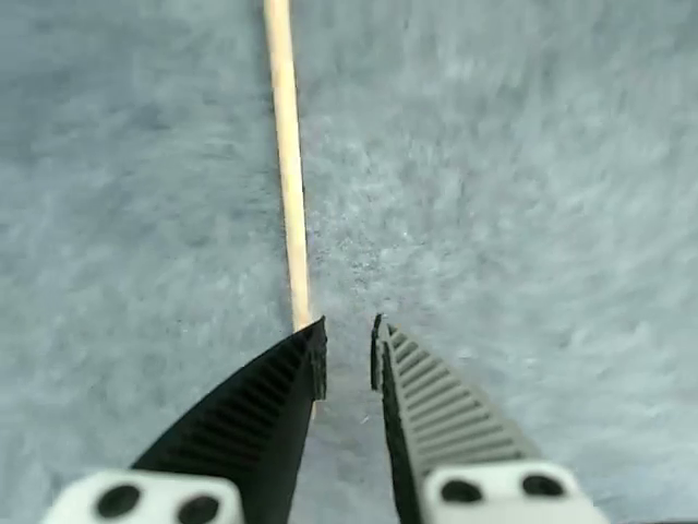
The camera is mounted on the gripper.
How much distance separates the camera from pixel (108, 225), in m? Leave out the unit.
0.143
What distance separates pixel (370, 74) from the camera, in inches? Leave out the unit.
4.9
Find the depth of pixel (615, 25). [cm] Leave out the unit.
12.3
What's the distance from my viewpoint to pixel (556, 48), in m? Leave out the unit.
0.125
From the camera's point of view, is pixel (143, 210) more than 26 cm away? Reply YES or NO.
NO
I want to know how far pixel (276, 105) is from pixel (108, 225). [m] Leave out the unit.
0.061
